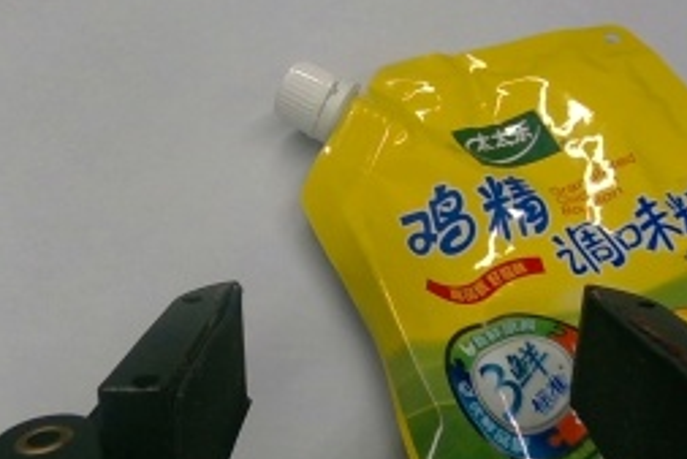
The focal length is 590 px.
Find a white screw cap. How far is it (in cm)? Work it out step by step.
Location: (316, 99)
Endpoints: (279, 85), (340, 115)
Span in the image = sqrt((340 - 279)**2 + (115 - 85)**2) = 68 px
Physical span ~ 2.1 cm
Depth = focal length * physical span / span in the image = 590 * 2.1 / 68 = 18.2 cm
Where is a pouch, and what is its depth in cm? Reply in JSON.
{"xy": [593, 224], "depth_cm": 17.9}
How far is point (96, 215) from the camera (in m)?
0.179
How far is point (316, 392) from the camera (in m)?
0.153
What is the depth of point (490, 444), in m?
0.132
